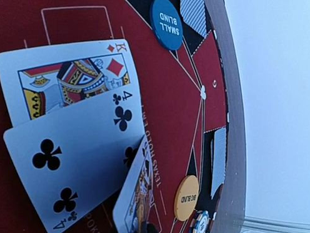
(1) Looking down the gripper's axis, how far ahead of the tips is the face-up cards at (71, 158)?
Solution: About 2.3cm, forward only.
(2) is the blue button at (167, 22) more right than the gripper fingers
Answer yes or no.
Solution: Yes
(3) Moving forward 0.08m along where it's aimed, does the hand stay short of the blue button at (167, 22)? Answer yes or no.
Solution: Yes
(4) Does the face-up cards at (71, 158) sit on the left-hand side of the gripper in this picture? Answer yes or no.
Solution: Yes
